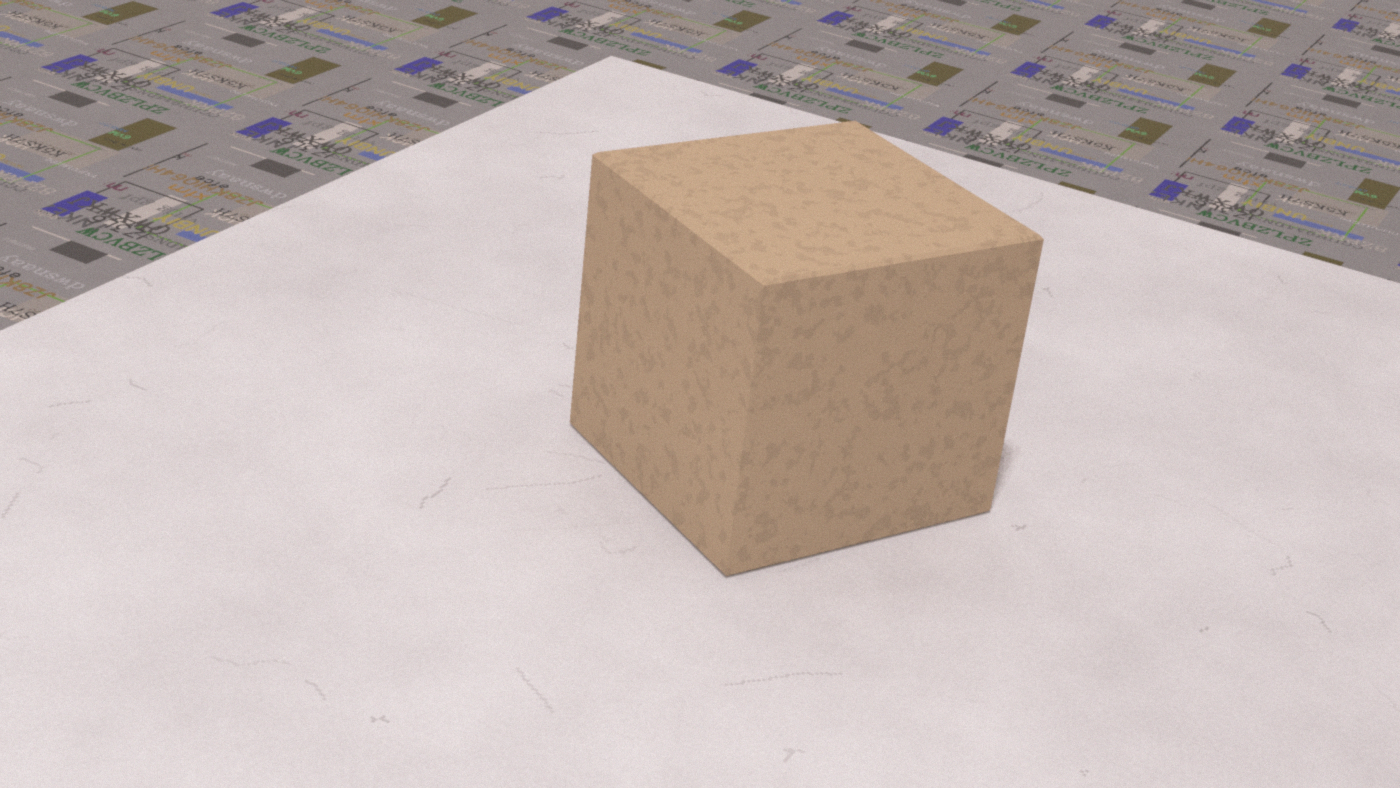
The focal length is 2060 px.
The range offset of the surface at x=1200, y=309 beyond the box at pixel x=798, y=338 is 15.3 centimetres.
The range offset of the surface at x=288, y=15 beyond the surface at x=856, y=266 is 267.4 centimetres.
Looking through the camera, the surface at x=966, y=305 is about 39.4 centimetres away.
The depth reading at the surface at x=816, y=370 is 38.1 centimetres.
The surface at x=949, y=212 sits 40.2 centimetres from the camera.
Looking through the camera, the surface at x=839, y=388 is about 38.7 centimetres away.
